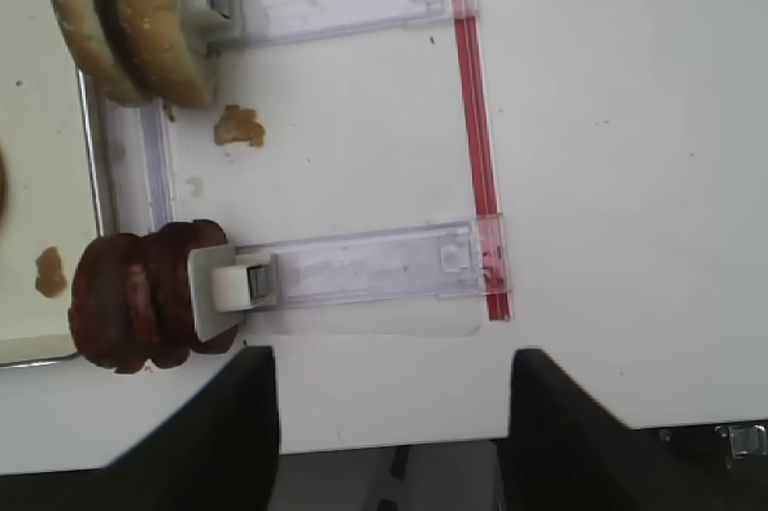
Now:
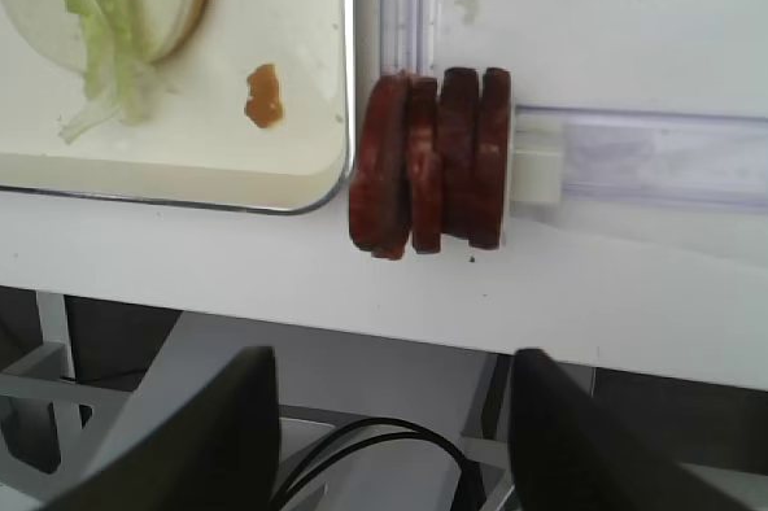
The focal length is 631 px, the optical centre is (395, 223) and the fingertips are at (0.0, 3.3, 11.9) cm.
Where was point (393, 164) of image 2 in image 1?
[113, 294]
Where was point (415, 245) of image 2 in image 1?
[154, 361]
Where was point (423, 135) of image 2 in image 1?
[136, 270]
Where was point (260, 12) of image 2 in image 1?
[42, 210]
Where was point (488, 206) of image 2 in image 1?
[188, 315]
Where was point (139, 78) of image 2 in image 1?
out of view
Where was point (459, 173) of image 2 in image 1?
[167, 294]
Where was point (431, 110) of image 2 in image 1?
[143, 252]
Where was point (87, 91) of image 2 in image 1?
out of view
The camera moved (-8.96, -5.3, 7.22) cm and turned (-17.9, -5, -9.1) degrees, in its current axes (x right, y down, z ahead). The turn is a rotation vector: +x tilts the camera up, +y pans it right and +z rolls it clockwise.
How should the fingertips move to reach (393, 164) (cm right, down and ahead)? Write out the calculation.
In image 1: (113, 294)
Lens distortion: small
Without the rotation = (113, 294) rotated by (17.9, 5, 9.1) degrees = (179, 55)
Shift in x = 179 - 393 = -214 px
Pixels from centre = 179 - 395 = -216 px
Depth = (focal length × move right - pixels from centre × move ahead) / shift = (631 × (-8.96) - (-216) × 7.22) / (-214) = (-5653.76 - (-1559.52)) / (-214) = -4094.24 / (-214) = 19.1 cm
Right of the camera = (x - centre x) × depth / focal length = (393 - 395) × 19.1 / 631 = -0.1 cm
Down from the camera = (y - centre y) × depth / focal length = (164 - 223) × 19.1 / 631 = -1.8 cm
From the fingertips = (right, down, depth) - fingertips = (-0.1, -1.8, 19.1) - (0.0, 3.3, 11.9) = (-0.1, -5.1, 7.2) cm
If I closed now, would that point be between the fingertips? no
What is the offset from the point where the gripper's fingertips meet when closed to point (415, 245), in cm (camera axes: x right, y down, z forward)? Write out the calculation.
In image 1: (154, 361)
Lens distortion: small
Without the rotation = (154, 361) rotated by (17.9, 5, 9.1) degrees = (215, 127)
Shift in x = 215 - 415 = -200 px
Pixels from centre = 215 - 395 = -180 px
Depth = (focal length × move right - pixels from centre × move ahead) / shift = (631 × (-8.96) - (-180) × 7.22) / (-200) = (-5653.76 - (-1299.6)) / (-200) = -4354.16 / (-200) = 21.8 cm
Right of the camera = (x - centre x) × depth / focal length = (415 - 395) × 21.8 / 631 = 0.7 cm
Down from the camera = (y - centre y) × depth / focal length = (245 - 223) × 21.8 / 631 = 0.8 cm
From the fingertips = (right, down, depth) - fingertips = (0.7, 0.8, 21.8) - (0.0, 3.3, 11.9) = (0.7, -2.5, 9.9) cm
If I closed now, would that point be between the fingertips? no
